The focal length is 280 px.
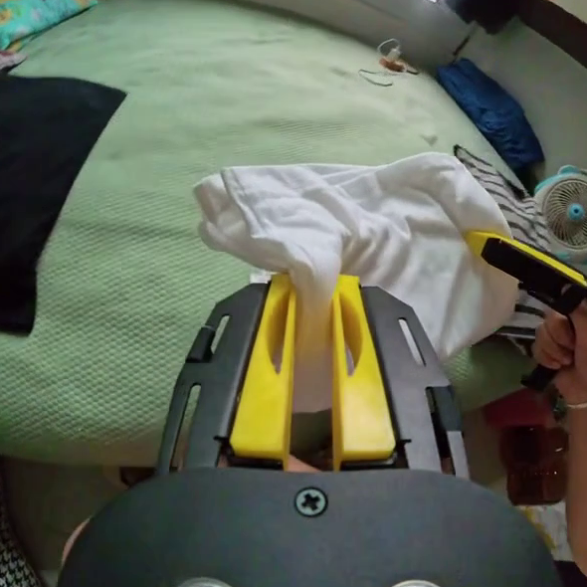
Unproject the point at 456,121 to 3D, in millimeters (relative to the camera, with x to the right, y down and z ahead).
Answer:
(703, -762, 964)

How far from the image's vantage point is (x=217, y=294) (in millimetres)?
327

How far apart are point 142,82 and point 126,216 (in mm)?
358

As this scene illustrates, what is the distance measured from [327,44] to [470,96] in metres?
0.812

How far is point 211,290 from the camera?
32.7 cm

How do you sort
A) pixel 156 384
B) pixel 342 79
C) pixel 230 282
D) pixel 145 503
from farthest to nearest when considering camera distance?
pixel 342 79, pixel 230 282, pixel 156 384, pixel 145 503

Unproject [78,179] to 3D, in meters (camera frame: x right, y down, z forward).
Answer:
(-0.308, -0.158, 0.312)

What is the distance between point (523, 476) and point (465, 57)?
2479 mm

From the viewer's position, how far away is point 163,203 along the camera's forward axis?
35.1 centimetres

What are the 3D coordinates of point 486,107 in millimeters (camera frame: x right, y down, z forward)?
(955, -948, 1015)

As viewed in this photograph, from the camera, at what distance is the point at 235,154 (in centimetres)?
42.8

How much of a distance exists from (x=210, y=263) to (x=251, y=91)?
45.0 cm

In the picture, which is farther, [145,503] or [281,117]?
[281,117]

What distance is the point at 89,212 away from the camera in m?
0.308

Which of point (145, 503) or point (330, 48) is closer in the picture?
point (145, 503)

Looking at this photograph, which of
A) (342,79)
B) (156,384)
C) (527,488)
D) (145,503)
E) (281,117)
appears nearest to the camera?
(145,503)

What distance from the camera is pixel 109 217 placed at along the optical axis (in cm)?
31.8

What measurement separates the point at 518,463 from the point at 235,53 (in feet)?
6.716

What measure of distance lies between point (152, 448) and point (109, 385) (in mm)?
86

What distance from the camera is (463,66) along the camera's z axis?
1.137 meters

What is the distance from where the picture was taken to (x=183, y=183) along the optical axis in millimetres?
374

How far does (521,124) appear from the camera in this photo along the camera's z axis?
909mm
